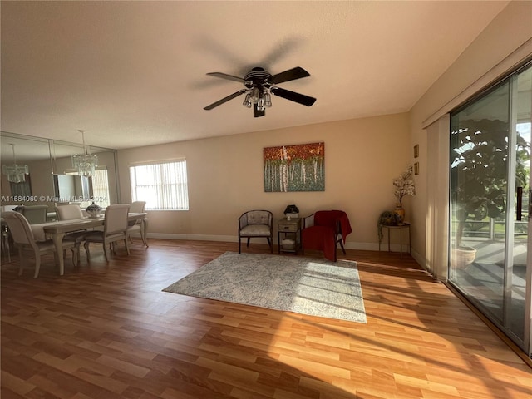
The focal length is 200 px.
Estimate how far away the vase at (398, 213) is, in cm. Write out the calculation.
Endpoints: (397, 202), (402, 223)
Physical size ≈ 36.2 cm
Apparent size = √((402 − 397)² + (223 − 202)²) = 22 px
Depth = focal length × physical size / apparent size = 200 × 36.2 / 22 = 329.1 cm
